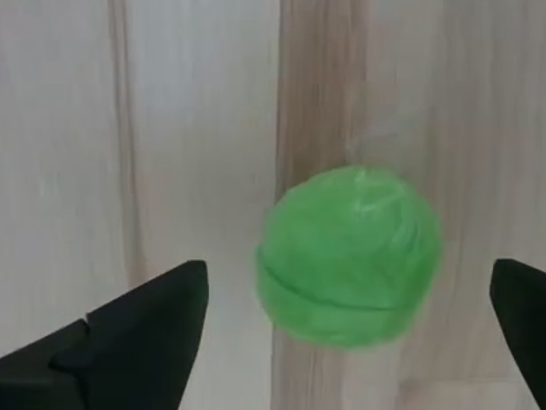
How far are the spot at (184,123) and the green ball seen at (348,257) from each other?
6.2 centimetres.
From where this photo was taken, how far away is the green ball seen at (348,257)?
10.4 centimetres.
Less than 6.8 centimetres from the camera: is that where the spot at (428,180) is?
Nope.
